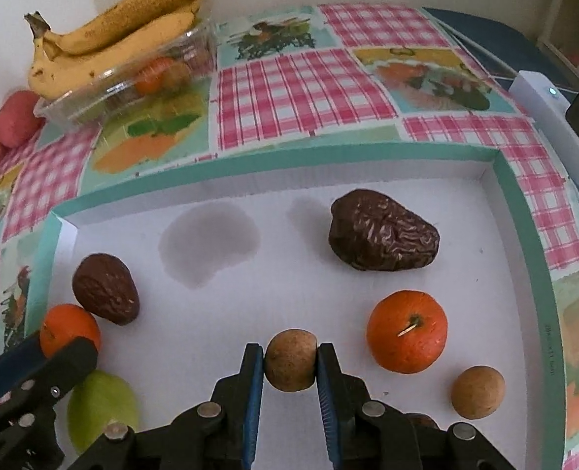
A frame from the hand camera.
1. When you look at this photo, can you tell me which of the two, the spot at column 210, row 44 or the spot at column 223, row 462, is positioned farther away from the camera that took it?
the spot at column 210, row 44
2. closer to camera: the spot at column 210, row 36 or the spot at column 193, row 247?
the spot at column 193, row 247
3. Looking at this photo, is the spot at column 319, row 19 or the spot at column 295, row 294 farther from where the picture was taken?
the spot at column 319, row 19
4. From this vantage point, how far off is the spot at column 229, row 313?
146 mm
